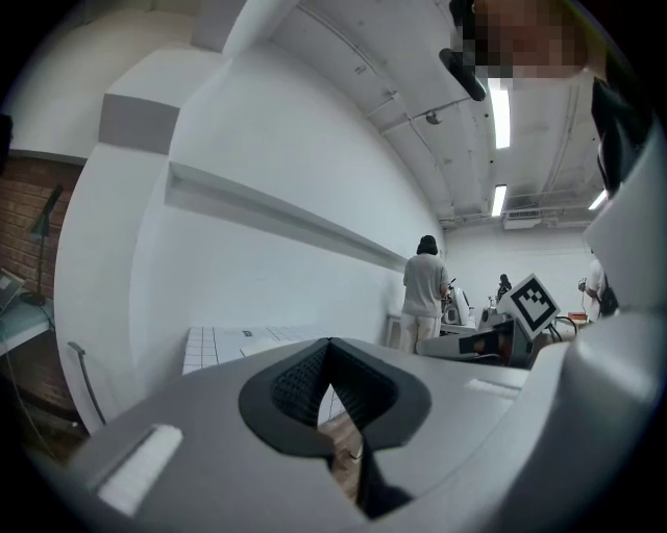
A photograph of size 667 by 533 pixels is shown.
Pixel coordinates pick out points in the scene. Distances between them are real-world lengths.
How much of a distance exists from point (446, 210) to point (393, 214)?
2.841 m

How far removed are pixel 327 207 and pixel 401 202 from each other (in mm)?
1380

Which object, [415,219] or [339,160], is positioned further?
[415,219]

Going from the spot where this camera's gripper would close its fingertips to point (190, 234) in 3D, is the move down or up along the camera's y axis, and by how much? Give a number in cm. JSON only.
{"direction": "up", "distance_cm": 19.4}

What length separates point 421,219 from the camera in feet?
8.271

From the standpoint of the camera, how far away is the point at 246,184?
640mm

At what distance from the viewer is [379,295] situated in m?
1.701

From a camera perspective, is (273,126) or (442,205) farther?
(442,205)

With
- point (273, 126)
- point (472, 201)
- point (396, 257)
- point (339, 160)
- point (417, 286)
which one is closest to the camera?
point (273, 126)

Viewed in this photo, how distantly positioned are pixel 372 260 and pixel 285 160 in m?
1.209

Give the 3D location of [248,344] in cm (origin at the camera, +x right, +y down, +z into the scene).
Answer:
(-36.0, 34.8, 59.9)

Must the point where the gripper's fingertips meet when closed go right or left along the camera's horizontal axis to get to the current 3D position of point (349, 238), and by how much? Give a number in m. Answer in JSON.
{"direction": "right", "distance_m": 0.152}

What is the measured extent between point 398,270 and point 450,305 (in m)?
0.816

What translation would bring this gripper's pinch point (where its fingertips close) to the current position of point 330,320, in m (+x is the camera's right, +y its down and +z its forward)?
(-0.010, 0.382, 1.080)

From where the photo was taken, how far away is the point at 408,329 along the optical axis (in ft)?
4.904

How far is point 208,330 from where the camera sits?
0.613m

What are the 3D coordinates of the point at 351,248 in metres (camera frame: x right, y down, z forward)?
(0.182, -0.145, 1.374)

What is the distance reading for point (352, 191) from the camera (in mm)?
1179

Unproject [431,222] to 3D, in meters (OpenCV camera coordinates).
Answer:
(2.281, -0.962, 3.140)

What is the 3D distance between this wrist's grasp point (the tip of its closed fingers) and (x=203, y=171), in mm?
819

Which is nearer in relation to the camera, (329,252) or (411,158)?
(329,252)

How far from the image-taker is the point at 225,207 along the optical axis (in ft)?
2.291

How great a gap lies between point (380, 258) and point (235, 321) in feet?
4.931

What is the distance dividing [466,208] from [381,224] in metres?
3.527

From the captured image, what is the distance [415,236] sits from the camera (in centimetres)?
218.9

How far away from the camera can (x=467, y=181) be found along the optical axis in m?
2.303

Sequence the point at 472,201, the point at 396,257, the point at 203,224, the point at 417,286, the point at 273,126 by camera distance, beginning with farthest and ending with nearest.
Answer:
the point at 472,201, the point at 396,257, the point at 417,286, the point at 273,126, the point at 203,224
